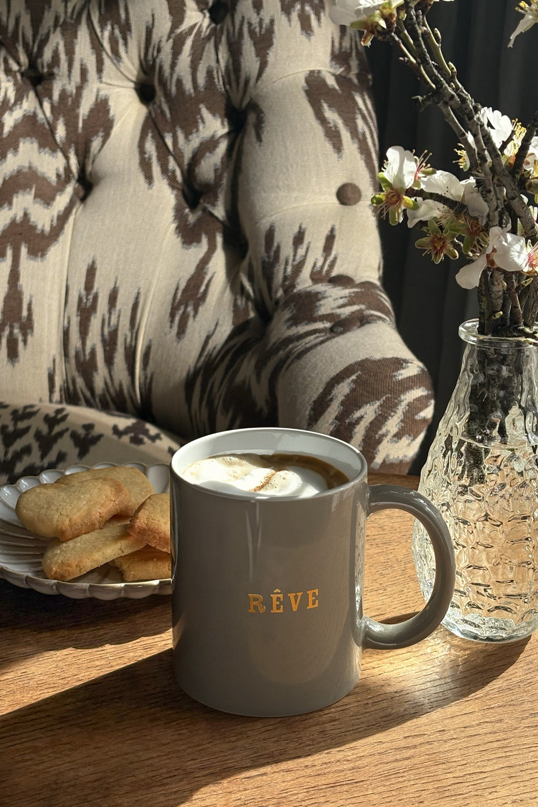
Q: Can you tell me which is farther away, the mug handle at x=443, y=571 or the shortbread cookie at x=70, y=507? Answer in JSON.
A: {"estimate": "shortbread cookie"}
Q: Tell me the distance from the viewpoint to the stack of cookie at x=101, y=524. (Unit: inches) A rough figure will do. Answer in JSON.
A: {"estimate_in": 23}
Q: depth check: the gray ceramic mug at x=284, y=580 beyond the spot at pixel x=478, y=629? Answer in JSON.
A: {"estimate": false}
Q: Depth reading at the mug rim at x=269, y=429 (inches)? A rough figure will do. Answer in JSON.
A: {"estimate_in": 21}
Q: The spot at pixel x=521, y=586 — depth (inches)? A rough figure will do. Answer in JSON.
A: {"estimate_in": 21}
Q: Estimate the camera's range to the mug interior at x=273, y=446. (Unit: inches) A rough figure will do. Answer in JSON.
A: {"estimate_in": 21}
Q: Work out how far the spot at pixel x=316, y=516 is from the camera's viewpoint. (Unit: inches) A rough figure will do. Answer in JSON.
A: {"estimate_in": 18}
